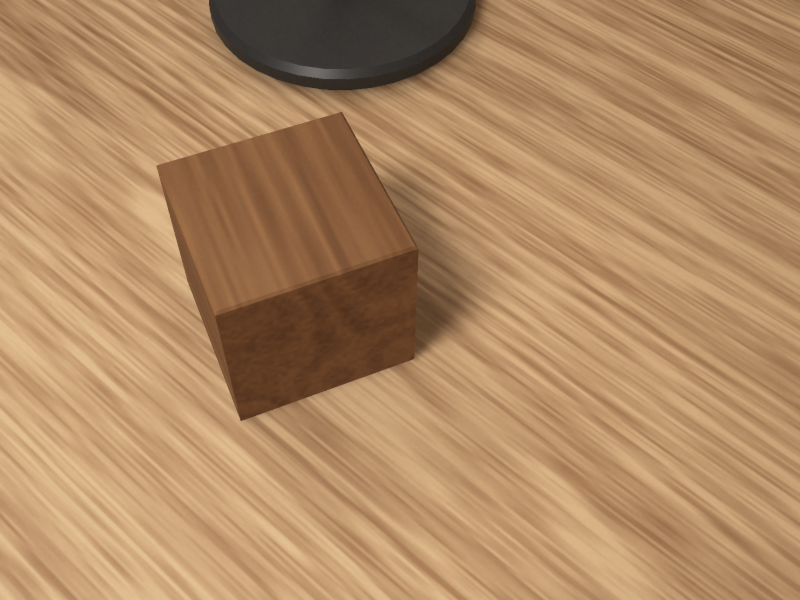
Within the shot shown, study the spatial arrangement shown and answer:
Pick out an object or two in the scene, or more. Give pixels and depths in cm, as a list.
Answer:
- cube (294,262): 20.3 cm

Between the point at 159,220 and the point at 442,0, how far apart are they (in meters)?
0.113

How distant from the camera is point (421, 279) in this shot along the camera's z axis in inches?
10.05

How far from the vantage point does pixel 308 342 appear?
216 mm

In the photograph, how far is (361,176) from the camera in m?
0.217

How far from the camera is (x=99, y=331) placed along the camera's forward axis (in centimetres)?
24.5

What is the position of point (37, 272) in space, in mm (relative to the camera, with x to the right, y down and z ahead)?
(-92, -7, 255)

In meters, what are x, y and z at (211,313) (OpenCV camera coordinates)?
(-0.038, 0.003, 0.204)

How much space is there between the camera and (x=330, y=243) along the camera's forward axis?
0.206m

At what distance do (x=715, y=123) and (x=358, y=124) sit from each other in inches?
4.06

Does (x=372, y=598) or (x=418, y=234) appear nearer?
(x=372, y=598)

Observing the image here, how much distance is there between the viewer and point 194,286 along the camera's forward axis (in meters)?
0.231

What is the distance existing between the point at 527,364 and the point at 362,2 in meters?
0.133

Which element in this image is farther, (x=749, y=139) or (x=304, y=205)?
(x=749, y=139)

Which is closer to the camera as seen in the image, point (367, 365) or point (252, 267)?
point (252, 267)

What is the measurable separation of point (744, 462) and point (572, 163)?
9.7cm

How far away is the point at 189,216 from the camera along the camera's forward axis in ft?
0.688

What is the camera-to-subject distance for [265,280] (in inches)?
7.88
